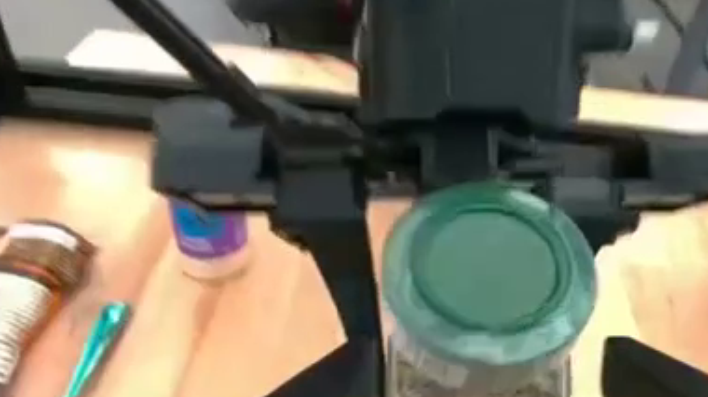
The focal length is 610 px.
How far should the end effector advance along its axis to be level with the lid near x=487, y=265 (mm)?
about 17 millimetres
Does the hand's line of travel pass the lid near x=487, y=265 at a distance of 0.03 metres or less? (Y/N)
Y
